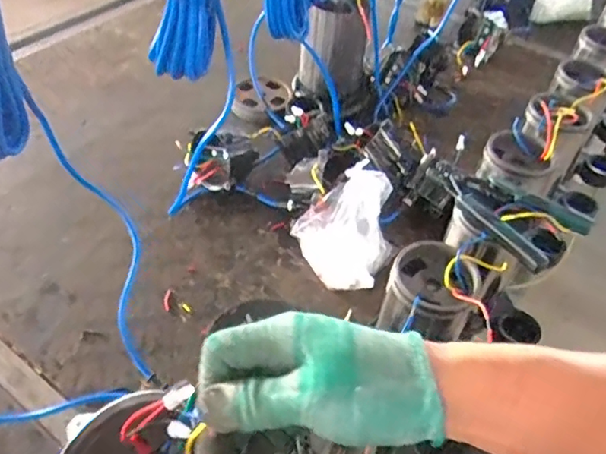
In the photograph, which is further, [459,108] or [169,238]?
[459,108]

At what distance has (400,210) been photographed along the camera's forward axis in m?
0.799

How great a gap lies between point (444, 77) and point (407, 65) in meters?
0.134

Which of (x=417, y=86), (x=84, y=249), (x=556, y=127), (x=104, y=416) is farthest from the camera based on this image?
(x=417, y=86)

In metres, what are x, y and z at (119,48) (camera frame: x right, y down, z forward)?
(-0.385, -0.376, 1.128)

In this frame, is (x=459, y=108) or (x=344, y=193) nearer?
(x=344, y=193)

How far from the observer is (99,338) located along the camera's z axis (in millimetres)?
674

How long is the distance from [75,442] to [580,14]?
1.401 metres

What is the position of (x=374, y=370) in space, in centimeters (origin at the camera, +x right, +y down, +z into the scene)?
(3.7, 7.4, 27.8)

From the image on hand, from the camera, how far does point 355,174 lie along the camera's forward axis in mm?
733

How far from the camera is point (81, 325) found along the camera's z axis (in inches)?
26.89

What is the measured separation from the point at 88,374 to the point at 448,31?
3.459 feet

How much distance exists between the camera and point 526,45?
1.203 m

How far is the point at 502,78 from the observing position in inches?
45.88

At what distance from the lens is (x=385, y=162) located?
84.6cm

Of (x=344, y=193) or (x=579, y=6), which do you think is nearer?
(x=344, y=193)

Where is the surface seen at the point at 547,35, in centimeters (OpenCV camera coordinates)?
(60.3, -47.3, 131.9)

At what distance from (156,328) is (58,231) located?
0.823ft

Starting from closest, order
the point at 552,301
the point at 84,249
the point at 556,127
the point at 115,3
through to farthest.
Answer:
1. the point at 556,127
2. the point at 84,249
3. the point at 115,3
4. the point at 552,301

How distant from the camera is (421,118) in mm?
1035

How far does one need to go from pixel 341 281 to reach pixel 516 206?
24.8 cm

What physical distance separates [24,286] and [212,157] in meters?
0.335

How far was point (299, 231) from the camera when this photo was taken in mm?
787
